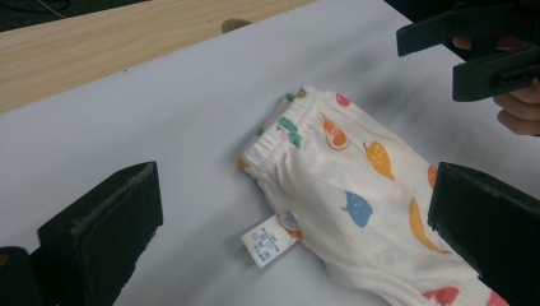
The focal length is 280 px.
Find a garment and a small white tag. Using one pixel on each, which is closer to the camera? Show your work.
Garment: at (344, 177), depth ≈ 18.9 cm
Small white tag: at (266, 240), depth ≈ 16.1 cm
Depths: 16.1 < 18.9
Answer: small white tag
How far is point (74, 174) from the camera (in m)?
0.158
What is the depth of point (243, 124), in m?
0.214
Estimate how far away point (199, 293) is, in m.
0.142
